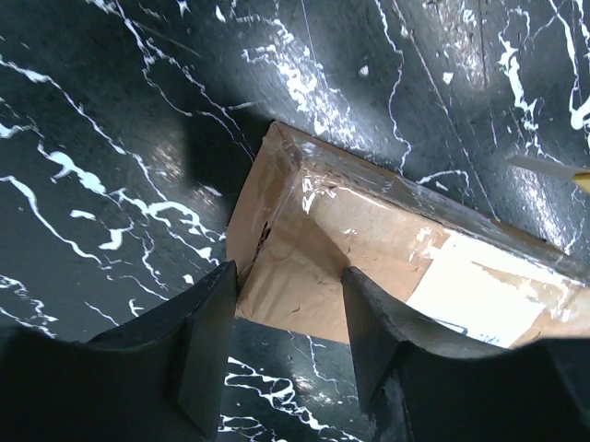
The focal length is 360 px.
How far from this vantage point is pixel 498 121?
0.215 meters

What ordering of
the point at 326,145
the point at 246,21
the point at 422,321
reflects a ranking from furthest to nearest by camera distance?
the point at 326,145
the point at 246,21
the point at 422,321

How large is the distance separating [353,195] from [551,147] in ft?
0.587

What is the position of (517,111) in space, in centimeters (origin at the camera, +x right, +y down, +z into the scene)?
(13.3, -6.8, 21.4)

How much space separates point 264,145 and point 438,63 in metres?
0.104

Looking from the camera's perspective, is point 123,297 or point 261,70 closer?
point 261,70

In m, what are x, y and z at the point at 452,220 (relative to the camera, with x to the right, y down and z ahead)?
(0.071, -0.002, 0.163)

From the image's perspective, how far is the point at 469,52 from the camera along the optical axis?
19.3 cm

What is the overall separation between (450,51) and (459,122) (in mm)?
41

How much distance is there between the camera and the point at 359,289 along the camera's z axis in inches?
4.52

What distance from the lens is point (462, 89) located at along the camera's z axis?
0.201 meters

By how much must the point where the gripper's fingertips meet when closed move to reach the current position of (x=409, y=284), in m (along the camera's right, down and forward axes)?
(0.051, 0.007, 0.007)

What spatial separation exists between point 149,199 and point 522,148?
22.8cm

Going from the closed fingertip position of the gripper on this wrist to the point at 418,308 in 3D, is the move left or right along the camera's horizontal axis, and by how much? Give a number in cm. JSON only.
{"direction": "right", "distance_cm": 5.7}

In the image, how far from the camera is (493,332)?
178mm

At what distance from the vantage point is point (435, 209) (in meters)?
0.168

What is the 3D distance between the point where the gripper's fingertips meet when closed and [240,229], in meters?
0.040

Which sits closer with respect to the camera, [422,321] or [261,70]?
[422,321]

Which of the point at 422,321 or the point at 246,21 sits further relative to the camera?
the point at 246,21

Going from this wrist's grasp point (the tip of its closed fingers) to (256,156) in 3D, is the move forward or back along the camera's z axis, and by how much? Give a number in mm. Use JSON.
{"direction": "forward", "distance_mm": 42}

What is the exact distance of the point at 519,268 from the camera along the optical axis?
0.539 ft

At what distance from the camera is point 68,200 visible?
18.5cm

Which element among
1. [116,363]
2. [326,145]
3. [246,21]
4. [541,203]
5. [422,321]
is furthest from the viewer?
[541,203]

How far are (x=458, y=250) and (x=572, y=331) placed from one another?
0.322 feet

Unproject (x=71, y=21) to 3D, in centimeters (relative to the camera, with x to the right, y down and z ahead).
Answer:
(-9.6, -8.7, 15.2)

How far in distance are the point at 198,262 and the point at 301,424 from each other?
7.24 inches

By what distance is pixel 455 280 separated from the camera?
160 mm
